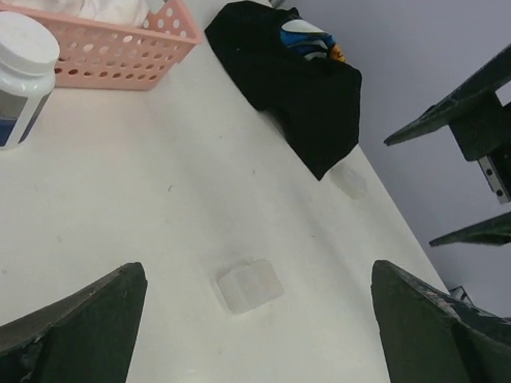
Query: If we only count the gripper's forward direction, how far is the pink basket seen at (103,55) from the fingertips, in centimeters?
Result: 24.5
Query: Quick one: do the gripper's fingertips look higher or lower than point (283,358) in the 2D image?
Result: higher
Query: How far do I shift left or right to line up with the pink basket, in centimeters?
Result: left: 13.1
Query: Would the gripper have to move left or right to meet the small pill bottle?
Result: left
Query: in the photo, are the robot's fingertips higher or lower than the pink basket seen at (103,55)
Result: lower
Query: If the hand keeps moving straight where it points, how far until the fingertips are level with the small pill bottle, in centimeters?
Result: 13.9
